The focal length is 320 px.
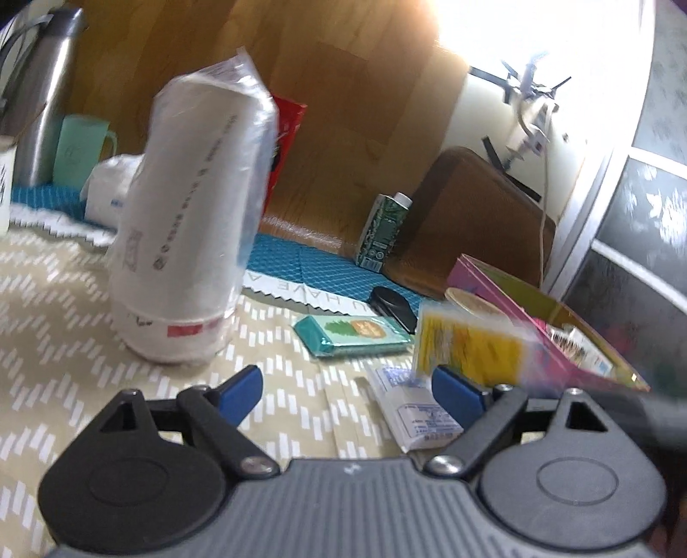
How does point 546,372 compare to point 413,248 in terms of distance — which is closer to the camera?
point 546,372

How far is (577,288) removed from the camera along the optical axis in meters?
0.644

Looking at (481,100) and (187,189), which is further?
(481,100)

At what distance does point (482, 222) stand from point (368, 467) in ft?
1.961

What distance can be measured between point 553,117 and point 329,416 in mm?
755

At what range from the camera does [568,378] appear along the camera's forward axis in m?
0.251

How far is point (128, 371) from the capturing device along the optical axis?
14.2cm

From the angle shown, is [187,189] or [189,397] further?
[187,189]

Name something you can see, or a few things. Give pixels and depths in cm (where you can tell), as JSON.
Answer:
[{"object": "beige patterned table", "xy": [65, 322]}, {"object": "flat white plastic sachet", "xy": [412, 408], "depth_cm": 19.8}]

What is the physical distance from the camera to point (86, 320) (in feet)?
0.496

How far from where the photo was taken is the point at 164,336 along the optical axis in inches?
6.12

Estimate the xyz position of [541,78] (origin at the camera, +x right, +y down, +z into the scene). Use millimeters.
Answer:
(409, -467, 479)

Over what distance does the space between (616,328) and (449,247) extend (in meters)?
0.438

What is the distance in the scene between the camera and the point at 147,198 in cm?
12.8

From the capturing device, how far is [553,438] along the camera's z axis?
6.1cm

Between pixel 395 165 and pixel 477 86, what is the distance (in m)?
0.236

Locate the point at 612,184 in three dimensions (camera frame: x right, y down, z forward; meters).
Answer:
(0.652, -0.275, 0.561)

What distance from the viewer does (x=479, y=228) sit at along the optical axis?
0.577 m
